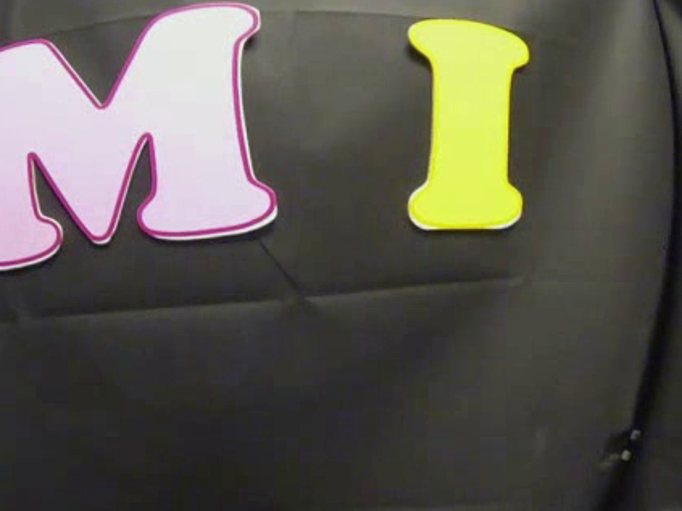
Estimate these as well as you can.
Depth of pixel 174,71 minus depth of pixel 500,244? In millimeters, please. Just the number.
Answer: -103
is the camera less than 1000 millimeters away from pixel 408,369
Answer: Yes
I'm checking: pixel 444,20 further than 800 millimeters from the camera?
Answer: No
